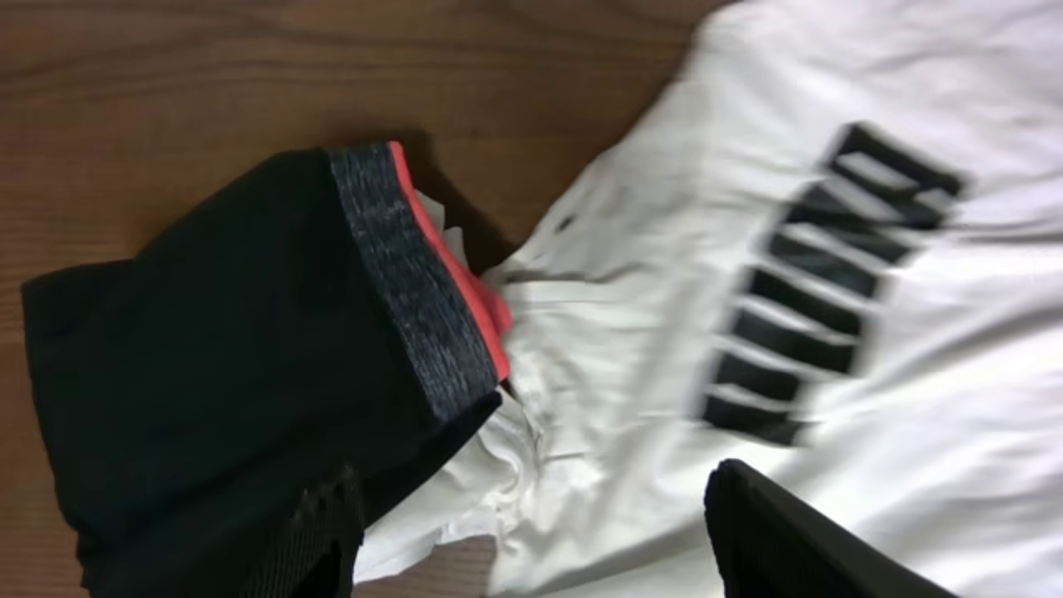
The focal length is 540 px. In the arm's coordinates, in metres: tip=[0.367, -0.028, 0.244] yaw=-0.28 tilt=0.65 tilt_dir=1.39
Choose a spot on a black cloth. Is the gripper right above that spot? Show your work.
Black cloth: pixel (230, 351)
Where the gripper would land: (562, 428)
Error right in the image ≈ -0.159 m
Error up in the image ≈ 0.039 m
Image right, in the arm's axes = (cos(yaw), sin(yaw)) = (cos(-0.28), sin(-0.28)) = (0.961, -0.276)
Image up, in the arm's axes = (-sin(yaw), cos(yaw)) = (0.276, 0.961)
Move = error right × image right + error up × image up = -0.159 × (0.961, -0.276) + 0.039 × (0.276, 0.961) = (-0.142, 0.081) m
Target = tip + move = (0.367, -0.028) + (-0.142, 0.081) = (0.225, 0.053) m
Distance to move = √((-0.142)² + 0.081²) = 0.163 m
Lined up (within 0.02 m)? 0.163 ≥ 0.02, so no
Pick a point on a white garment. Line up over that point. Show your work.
White garment: pixel (927, 465)
Where the gripper would land: (562, 428)
Error right in the image ≈ 0.219 m
Error up in the image ≈ -0.019 m
Image right, in the arm's axes = (cos(yaw), sin(yaw)) = (cos(-0.28), sin(-0.28)) = (0.961, -0.276)
Image up, in the arm's axes = (-sin(yaw), cos(yaw)) = (0.276, 0.961)
Move = error right × image right + error up × image up = 0.219 × (0.961, -0.276) + (-0.019) × (0.276, 0.961) = (0.205, -0.079) m
Target = tip + move = (0.367, -0.028) + (0.205, -0.079) = (0.572, -0.107) m
Distance to move = √(0.205² + (-0.079)²) = 0.220 m
Lined up before moving (within 0.02 m)? 0.220 ≥ 0.02, so no
